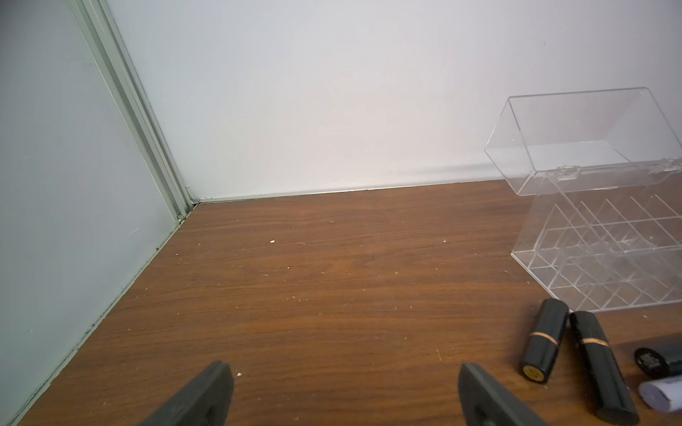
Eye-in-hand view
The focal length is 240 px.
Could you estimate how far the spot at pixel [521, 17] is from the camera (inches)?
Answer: about 14.6 in
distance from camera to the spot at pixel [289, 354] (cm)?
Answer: about 21.5 cm
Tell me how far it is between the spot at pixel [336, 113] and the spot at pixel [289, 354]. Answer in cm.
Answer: about 37.3 cm
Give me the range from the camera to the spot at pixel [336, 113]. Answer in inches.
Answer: about 16.9 in
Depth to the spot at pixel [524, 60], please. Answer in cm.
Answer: about 40.2 cm
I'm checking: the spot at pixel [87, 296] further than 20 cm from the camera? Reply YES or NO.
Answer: YES
